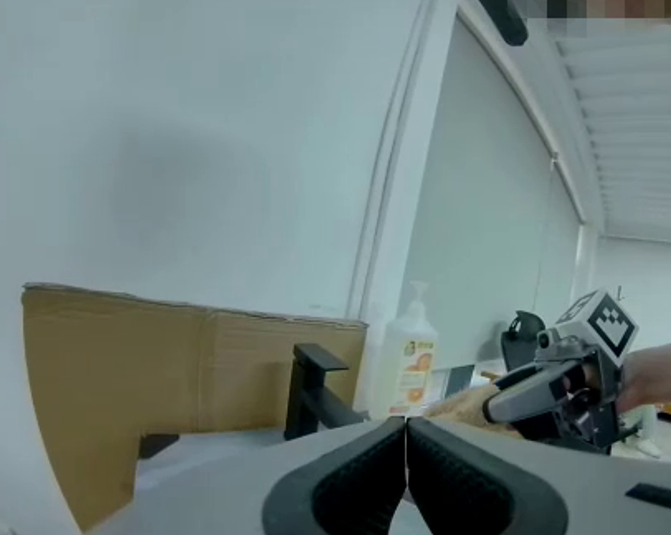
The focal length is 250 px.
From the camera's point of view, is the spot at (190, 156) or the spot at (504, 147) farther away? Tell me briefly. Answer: Probably the spot at (504, 147).
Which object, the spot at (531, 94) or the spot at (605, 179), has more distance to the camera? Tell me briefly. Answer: The spot at (605, 179) is the more distant one.
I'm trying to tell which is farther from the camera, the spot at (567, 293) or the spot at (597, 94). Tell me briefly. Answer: The spot at (567, 293) sits farther back.
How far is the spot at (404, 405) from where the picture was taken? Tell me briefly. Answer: Around 0.422 m.
